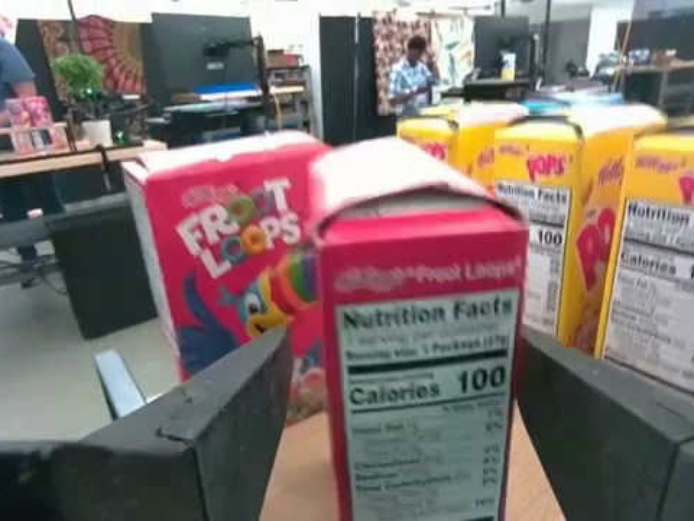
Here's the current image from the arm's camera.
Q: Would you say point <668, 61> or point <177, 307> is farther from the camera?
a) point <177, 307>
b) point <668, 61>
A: b
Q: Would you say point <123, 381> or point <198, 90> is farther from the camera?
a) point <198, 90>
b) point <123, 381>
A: a
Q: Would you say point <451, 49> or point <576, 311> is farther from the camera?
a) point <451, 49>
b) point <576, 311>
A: a
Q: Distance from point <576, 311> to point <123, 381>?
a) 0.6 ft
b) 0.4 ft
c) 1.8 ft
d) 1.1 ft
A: a
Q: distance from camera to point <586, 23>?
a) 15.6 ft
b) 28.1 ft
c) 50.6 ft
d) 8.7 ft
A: a
